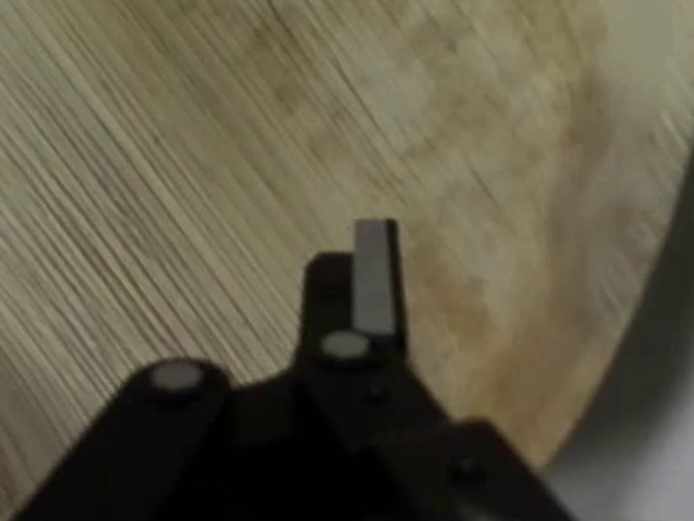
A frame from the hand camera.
Query: What is the depth value of the spot at <422, 348>?
Result: About 19.6 cm
Query: distance camera the spot at <14, 202>
Result: About 25.6 cm
Query: Estimate the distance that separates the spot at <14, 202> and the spot at <83, 186>.
Result: About 2.4 cm
Query: Camera distance of the spot at <404, 357>?
Result: About 12.7 cm
Query: So which is further, the spot at <438, 507> or the spot at <493, 219>?
Result: The spot at <493, 219>
